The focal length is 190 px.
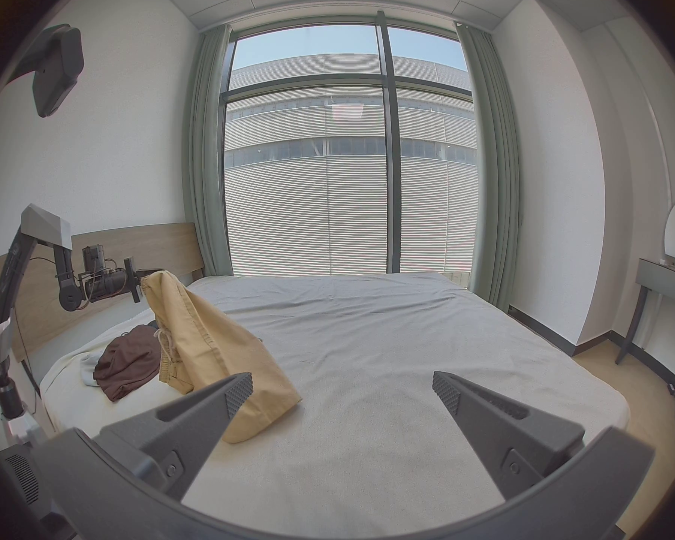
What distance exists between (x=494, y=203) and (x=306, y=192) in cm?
152.1

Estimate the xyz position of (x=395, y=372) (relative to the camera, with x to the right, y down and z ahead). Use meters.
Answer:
(0.154, 0.270, 0.464)

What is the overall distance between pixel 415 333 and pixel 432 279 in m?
0.769

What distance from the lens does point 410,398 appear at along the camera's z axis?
372 millimetres

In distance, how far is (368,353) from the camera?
0.555 meters

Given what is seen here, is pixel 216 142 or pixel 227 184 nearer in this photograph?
pixel 216 142

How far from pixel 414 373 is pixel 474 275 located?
1.337 meters

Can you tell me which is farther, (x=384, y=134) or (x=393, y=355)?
(x=384, y=134)

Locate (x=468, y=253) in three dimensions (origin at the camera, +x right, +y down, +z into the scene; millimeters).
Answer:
(1131, -153, 1483)

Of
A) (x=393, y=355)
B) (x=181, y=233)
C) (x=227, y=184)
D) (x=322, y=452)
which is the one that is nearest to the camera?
(x=322, y=452)

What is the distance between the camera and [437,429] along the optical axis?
0.280 m

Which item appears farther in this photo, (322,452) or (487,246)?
(487,246)

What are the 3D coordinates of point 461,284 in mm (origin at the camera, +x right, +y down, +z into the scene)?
(1103, 124, 1536)

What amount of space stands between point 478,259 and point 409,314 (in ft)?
3.433

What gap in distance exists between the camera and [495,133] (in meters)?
1.104

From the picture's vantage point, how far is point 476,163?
4.333ft

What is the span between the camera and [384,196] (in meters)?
1.508

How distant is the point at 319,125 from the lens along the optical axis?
54.38 inches

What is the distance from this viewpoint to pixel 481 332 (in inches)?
23.31

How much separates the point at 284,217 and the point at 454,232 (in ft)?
4.643

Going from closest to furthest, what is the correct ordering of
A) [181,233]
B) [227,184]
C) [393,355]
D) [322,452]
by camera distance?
[322,452] → [393,355] → [181,233] → [227,184]

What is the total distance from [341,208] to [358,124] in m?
0.733

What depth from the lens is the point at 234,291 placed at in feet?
3.824
